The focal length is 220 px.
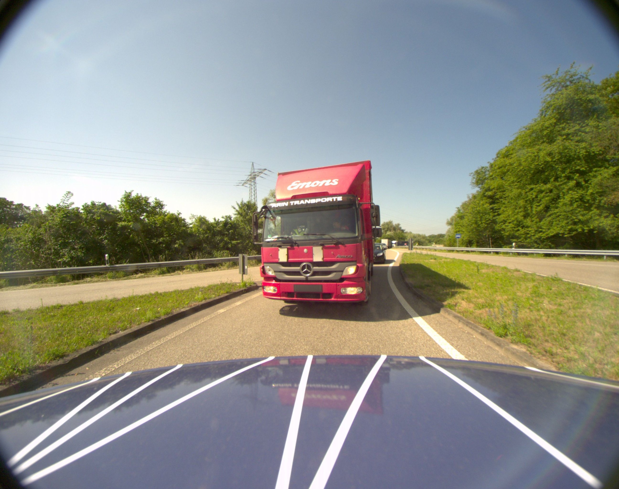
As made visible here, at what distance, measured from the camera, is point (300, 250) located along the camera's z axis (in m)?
4.25

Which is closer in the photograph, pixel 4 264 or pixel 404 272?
pixel 404 272

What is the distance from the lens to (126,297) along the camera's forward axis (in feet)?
25.4

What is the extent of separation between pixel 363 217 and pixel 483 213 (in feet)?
114

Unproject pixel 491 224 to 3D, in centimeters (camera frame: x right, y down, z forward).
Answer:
(2617, -323, 3144)

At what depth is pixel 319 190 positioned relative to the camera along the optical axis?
15.4 ft

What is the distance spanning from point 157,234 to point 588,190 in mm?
39027

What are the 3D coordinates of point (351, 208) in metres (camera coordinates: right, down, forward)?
(0.80, -0.74, 4.21)

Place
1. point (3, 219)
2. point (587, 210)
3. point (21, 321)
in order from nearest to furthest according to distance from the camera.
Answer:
point (21, 321)
point (587, 210)
point (3, 219)

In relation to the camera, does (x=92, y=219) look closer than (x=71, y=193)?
No

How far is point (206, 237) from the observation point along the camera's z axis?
19.7 meters

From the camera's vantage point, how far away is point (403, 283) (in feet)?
27.8

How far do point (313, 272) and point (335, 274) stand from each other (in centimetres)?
43

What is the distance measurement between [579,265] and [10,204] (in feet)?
416

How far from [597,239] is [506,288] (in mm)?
26679

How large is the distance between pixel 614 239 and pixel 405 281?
2564 cm

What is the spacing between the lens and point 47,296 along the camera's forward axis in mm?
8253

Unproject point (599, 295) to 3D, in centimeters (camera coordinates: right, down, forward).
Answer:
(698, 118, 525)

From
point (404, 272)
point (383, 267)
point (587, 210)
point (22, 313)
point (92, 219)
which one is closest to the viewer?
point (22, 313)

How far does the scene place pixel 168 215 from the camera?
20585 millimetres

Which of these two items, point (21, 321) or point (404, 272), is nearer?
point (21, 321)

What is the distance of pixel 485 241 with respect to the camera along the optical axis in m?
32.9

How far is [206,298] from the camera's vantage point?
6392mm
